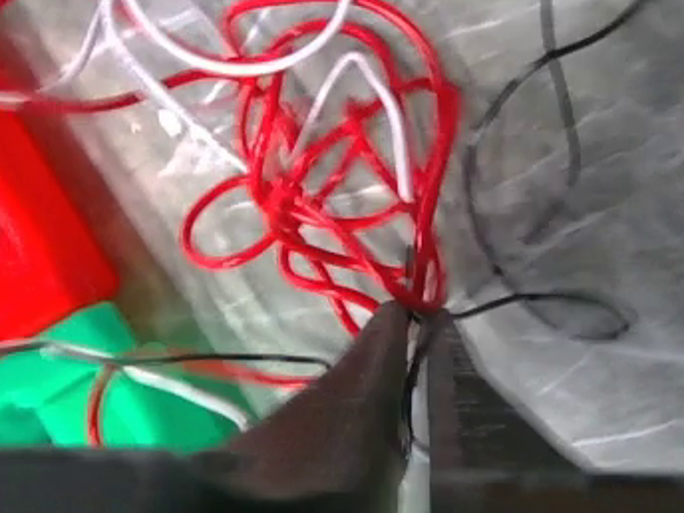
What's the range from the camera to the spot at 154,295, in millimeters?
About 241 millimeters from the camera.

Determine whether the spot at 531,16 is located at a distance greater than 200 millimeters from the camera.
no

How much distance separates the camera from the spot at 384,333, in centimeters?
Around 12.7 centimeters.

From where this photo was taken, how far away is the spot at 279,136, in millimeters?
Close to 182 millimeters.

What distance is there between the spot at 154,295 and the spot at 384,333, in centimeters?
About 12.9 centimeters apart.

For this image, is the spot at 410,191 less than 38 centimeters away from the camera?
yes

